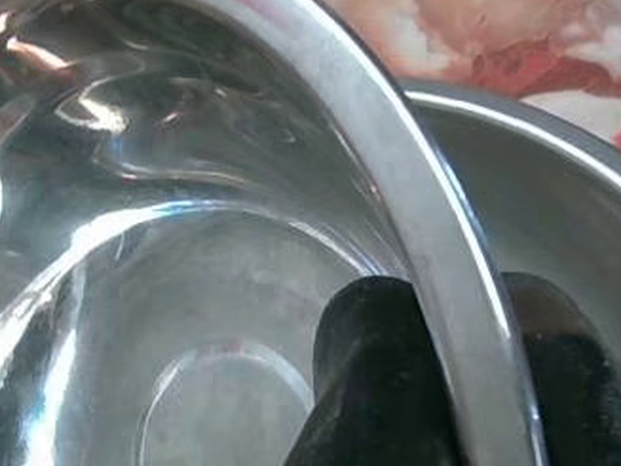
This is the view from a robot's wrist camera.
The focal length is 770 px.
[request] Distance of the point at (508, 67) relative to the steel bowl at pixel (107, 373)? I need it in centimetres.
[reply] 13.3 centimetres
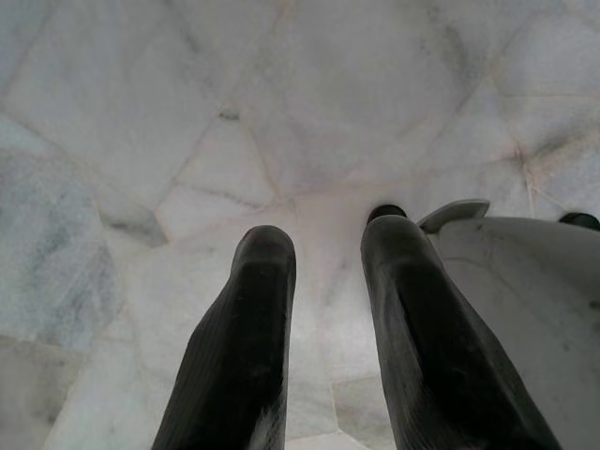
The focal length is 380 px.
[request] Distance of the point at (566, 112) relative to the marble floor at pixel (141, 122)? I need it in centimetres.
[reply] 68.7 centimetres
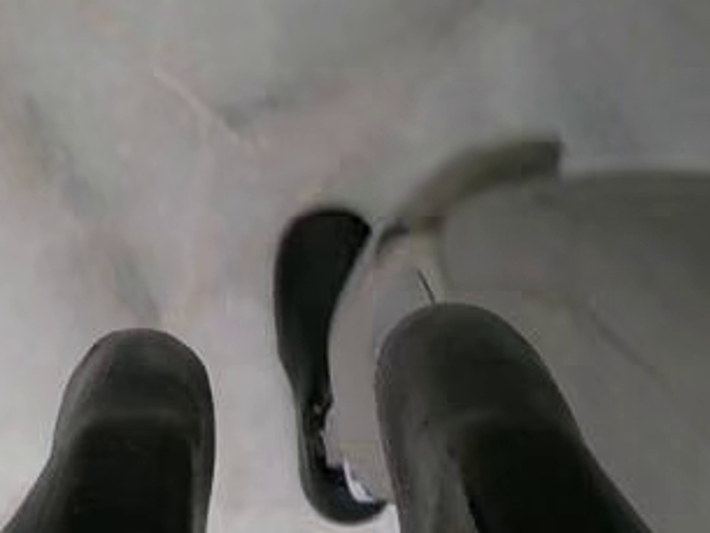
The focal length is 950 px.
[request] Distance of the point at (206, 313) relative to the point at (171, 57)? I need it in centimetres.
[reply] 16.4 centimetres
